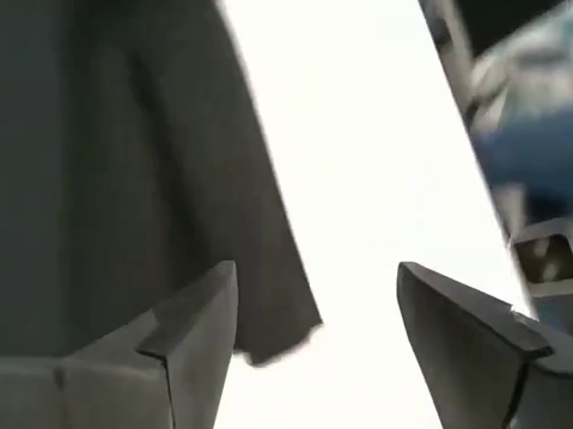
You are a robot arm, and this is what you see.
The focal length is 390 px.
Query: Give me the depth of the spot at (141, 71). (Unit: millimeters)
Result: 192mm
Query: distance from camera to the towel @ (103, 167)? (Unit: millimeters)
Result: 170mm
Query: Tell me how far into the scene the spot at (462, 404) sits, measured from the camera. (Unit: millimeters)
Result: 75mm
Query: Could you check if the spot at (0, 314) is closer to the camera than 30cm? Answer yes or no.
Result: yes
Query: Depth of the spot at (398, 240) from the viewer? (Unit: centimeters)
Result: 24.8cm
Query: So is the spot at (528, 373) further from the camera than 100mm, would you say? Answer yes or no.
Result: no
